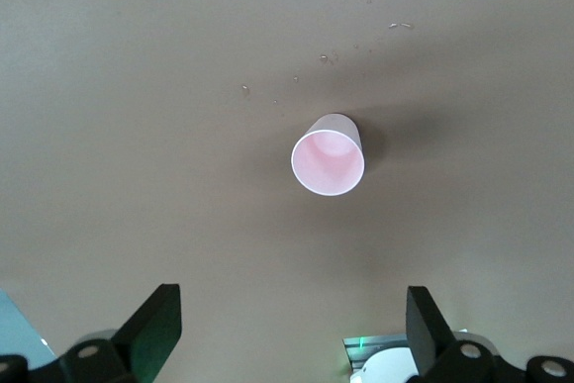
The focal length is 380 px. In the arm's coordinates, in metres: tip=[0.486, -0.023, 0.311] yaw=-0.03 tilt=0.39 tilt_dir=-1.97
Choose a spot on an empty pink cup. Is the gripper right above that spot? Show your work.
Empty pink cup: pixel (328, 163)
Spot straight below the gripper: (349, 84)
Offset right in the image ≈ -0.021 m
Offset up in the image ≈ -0.087 m
Image right, in the arm's axes = (cos(yaw), sin(yaw)) = (cos(-0.03), sin(-0.03)) = (1.000, -0.030)
Image up, in the arm's axes = (-sin(yaw), cos(yaw)) = (0.030, 1.000)
Move = offset right × image right + offset up × image up = -0.021 × (1.000, -0.030) + (-0.087) × (0.030, 1.000) = (-0.024, -0.086) m
Target = tip + move = (0.486, -0.023) + (-0.024, -0.086) = (0.462, -0.109) m
Distance to move = √((-0.024)² + (-0.086)²) = 0.089 m
Lined up (within 0.02 m)? 0.089 ≥ 0.02, so no
